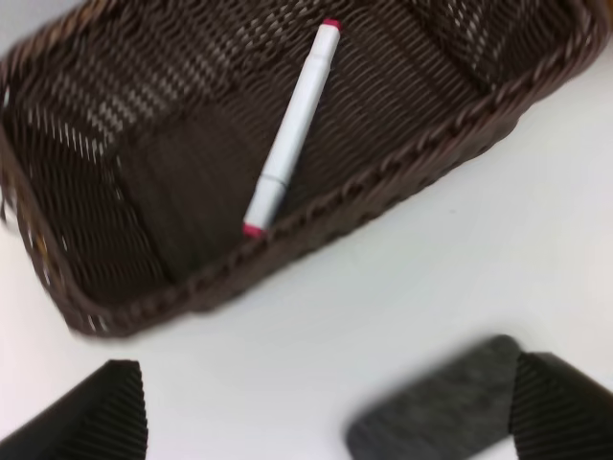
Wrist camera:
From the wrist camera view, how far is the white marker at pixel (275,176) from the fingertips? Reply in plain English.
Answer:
Roughly 24.0 cm.
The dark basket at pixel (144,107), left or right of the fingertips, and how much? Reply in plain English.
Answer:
Close to 11.2 cm left.
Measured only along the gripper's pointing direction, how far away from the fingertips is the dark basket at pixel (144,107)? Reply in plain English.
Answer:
I'd say 28.5 cm.
